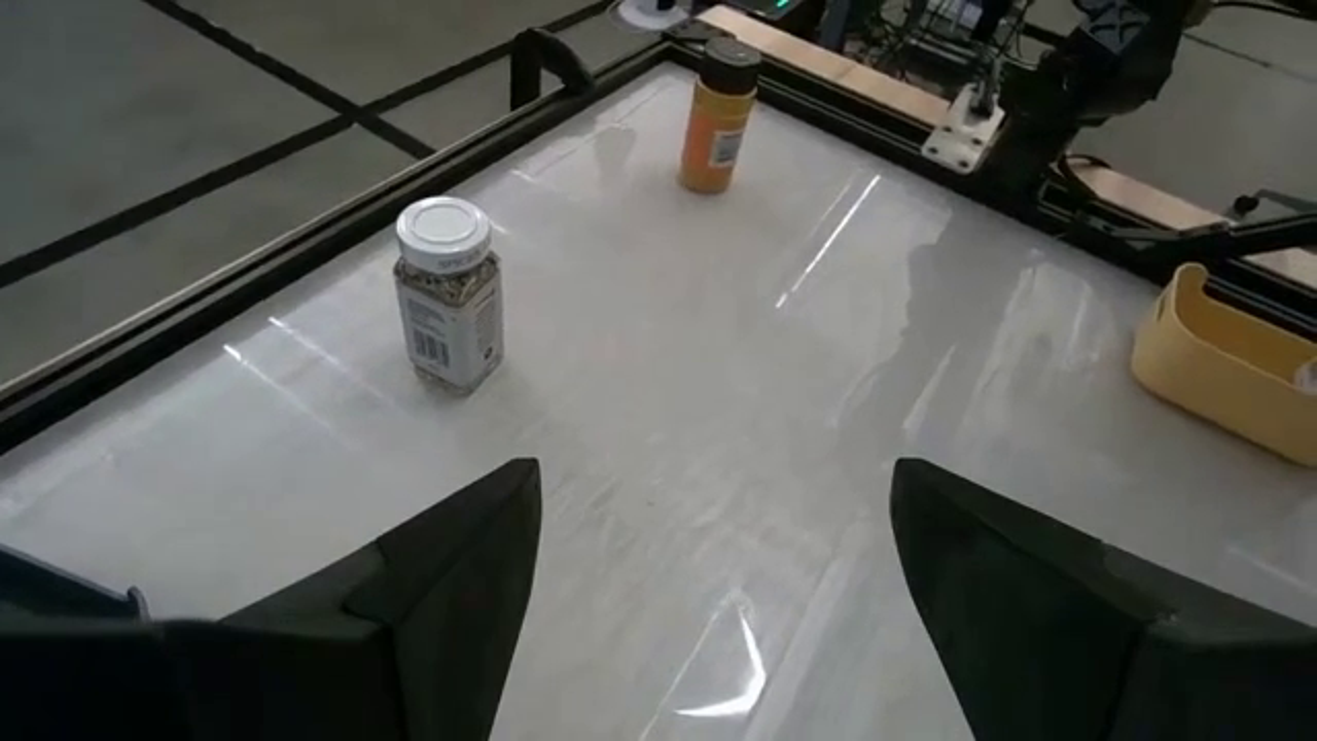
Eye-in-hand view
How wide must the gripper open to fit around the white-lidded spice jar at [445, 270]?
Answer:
5 centimetres
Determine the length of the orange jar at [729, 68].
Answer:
12 centimetres
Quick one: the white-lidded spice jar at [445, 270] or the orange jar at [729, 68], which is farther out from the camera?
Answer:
the orange jar
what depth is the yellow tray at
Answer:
44 centimetres
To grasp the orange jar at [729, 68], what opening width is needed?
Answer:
4 centimetres
